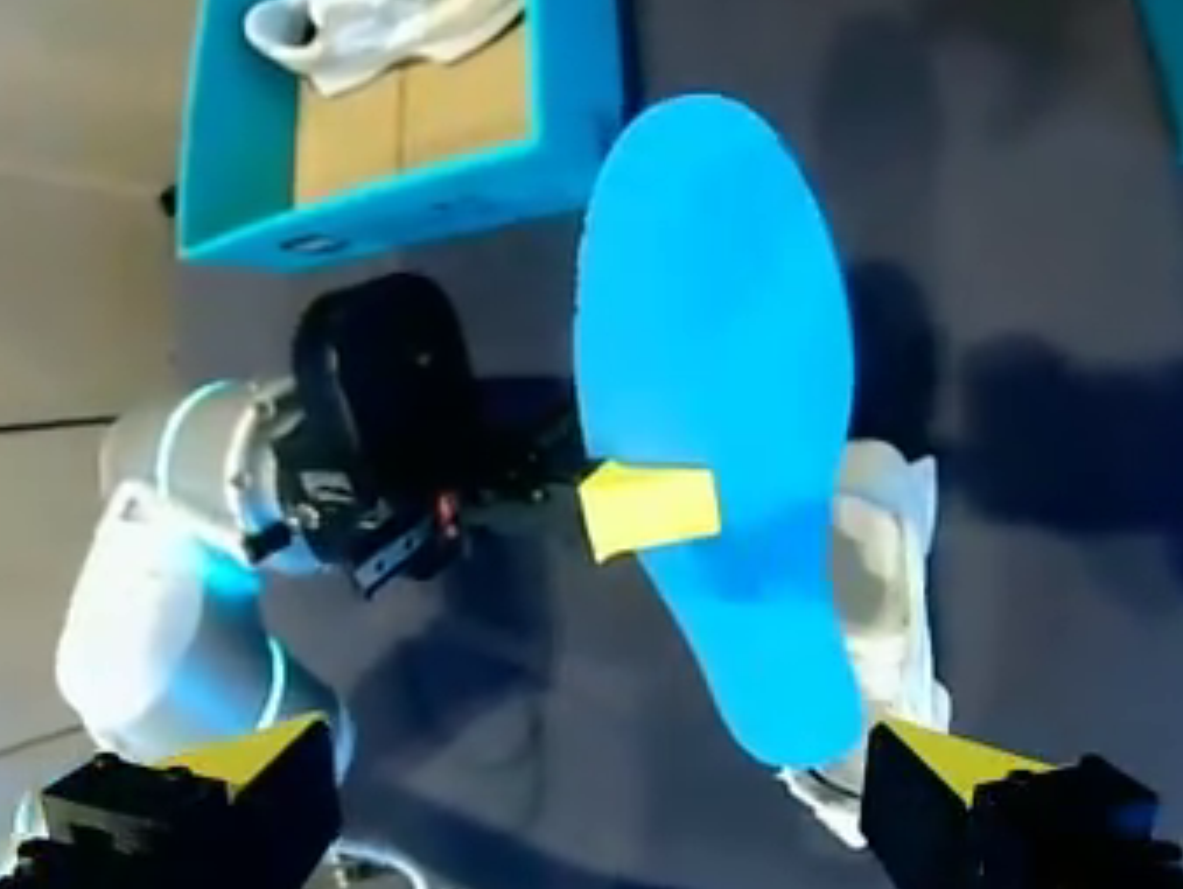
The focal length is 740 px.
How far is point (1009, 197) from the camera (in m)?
0.415
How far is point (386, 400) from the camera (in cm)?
25.1
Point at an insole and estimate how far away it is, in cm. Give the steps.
Position in the image: (722, 390)
Opposite edges: (583, 436), (849, 429)
Span in the image = sqrt((849 - 583)^2 + (436 - 429)^2) = 266 px
Actual span ≈ 8.4 cm
Distance = focal length * actual span / span in the image = 740 * 8.4 / 266 = 23.4 cm
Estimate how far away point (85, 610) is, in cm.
31.0
